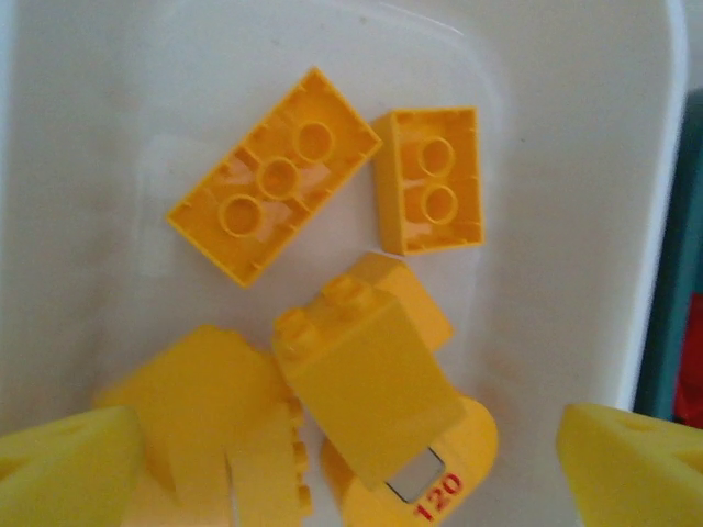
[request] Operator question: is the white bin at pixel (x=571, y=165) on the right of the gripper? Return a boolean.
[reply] true
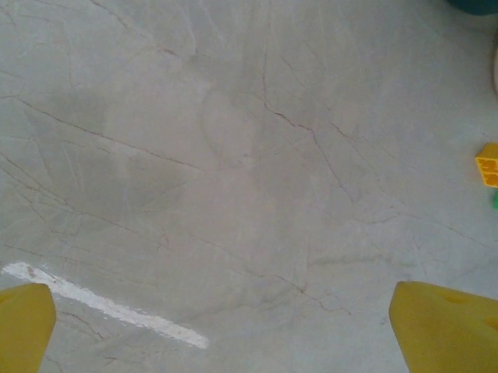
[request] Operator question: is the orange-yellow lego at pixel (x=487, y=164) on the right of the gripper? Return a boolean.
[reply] true
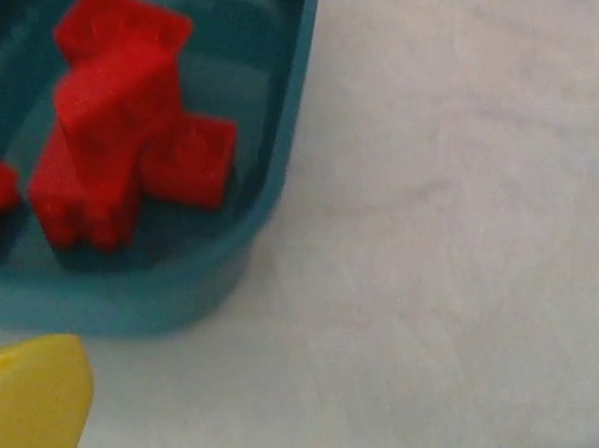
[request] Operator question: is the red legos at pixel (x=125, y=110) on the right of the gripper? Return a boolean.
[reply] false
